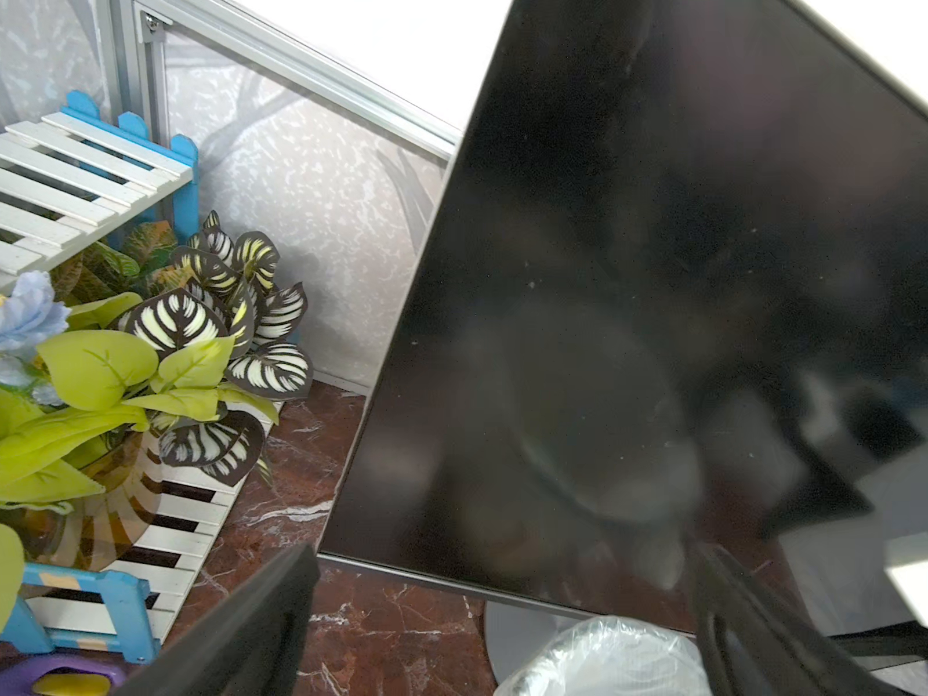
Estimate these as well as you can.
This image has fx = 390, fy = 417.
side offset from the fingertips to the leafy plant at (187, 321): 19.9 centimeters left
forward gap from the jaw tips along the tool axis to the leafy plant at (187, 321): 16.6 centimeters
